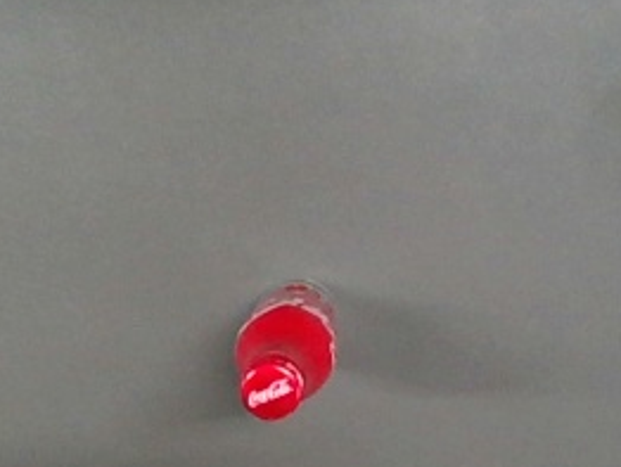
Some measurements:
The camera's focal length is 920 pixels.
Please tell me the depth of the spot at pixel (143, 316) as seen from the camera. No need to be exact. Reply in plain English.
The spot at pixel (143, 316) appears at a camera distance of 583 mm.
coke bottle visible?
yes
